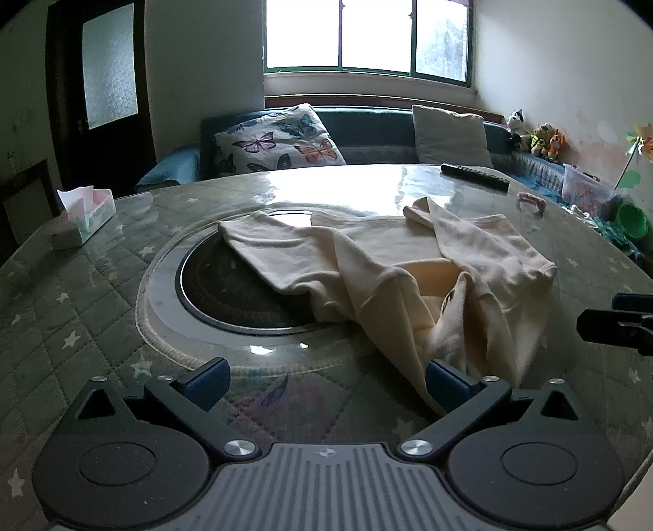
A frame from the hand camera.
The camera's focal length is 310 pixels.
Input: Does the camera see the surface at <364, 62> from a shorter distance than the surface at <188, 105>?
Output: no
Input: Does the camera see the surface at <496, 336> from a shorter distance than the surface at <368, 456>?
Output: no
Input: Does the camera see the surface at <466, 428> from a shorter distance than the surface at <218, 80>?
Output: yes
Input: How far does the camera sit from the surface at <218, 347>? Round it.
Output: 23 cm
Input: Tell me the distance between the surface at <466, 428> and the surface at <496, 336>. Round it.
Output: 13 cm
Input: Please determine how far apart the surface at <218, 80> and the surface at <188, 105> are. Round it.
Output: 25 cm
